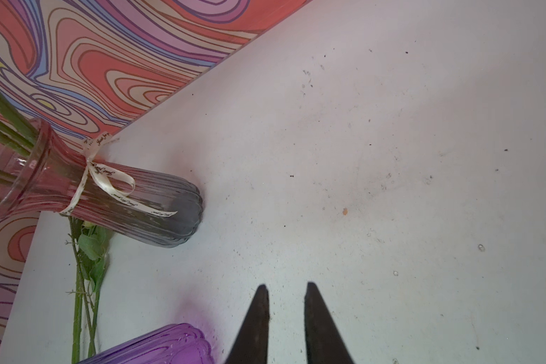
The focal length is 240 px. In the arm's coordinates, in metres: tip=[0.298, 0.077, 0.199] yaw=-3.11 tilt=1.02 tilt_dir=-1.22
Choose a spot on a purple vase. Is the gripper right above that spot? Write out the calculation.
Purple vase: pixel (162, 350)
Spot straight below the gripper: (363, 292)
Offset right in the picture ≈ -0.200 m
Offset up in the picture ≈ -0.048 m
Picture right, in the arm's axes = (cos(yaw), sin(yaw)) = (cos(-3.11), sin(-3.11)) = (-1.000, -0.032)
Picture up, in the arm's axes = (-sin(yaw), cos(yaw)) = (0.032, -1.000)
Move = offset right × picture right + offset up × picture up = -0.200 × (-1.000, -0.032) + (-0.048) × (0.032, -1.000) = (0.198, 0.054) m
Goal = tip + move = (0.298, 0.077) + (0.198, 0.054) = (0.496, 0.131) m
Distance to move = √(0.198² + 0.054²) = 0.205 m
Lined up (within 0.02 m)? 0.205 ≥ 0.02, so no
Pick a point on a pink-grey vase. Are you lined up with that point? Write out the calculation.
Pink-grey vase: pixel (111, 199)
Spot straight below the gripper: (363, 292)
Offset right in the picture ≈ -0.241 m
Offset up in the picture ≈ 0.092 m
Picture right, in the arm's axes = (cos(yaw), sin(yaw)) = (cos(-3.11), sin(-3.11)) = (-1.000, -0.032)
Picture up, in the arm's axes = (-sin(yaw), cos(yaw)) = (0.032, -1.000)
Move = offset right × picture right + offset up × picture up = -0.241 × (-1.000, -0.032) + 0.092 × (0.032, -1.000) = (0.244, -0.084) m
Goal = tip + move = (0.298, 0.077) + (0.244, -0.084) = (0.542, -0.007) m
Distance to move = √(0.244² + (-0.084)²) = 0.258 m
Lined up (within 0.02 m)? 0.258 ≥ 0.02, so no
